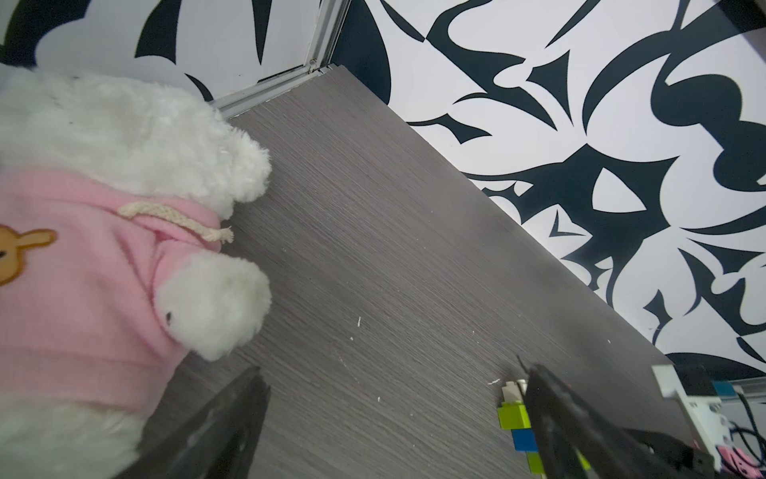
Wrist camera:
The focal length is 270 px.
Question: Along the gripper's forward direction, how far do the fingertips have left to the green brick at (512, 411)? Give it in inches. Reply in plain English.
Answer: The approach-axis offset between the TCP and the green brick at (512, 411) is 4.6 inches.

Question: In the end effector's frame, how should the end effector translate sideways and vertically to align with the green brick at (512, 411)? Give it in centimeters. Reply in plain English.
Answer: The alignment correction needed for the green brick at (512, 411) in the gripper frame is 13.5 centimeters right and 21.4 centimeters down.

